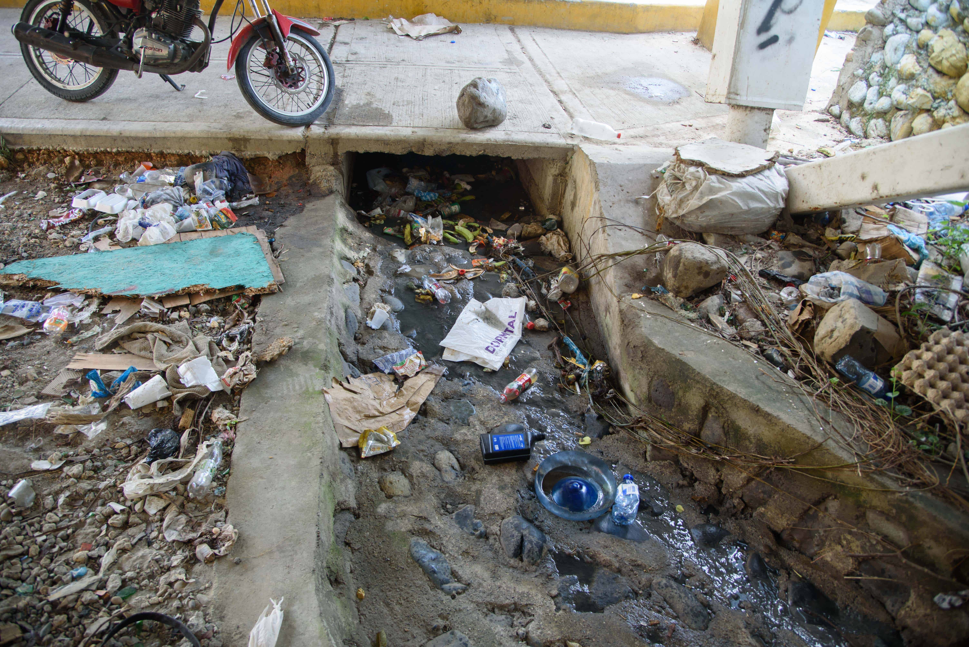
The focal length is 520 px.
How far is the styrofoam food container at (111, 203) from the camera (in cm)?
330.9
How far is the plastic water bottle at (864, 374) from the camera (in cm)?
228.5
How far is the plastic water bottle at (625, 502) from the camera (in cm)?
247.5
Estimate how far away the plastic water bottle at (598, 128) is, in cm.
406.6
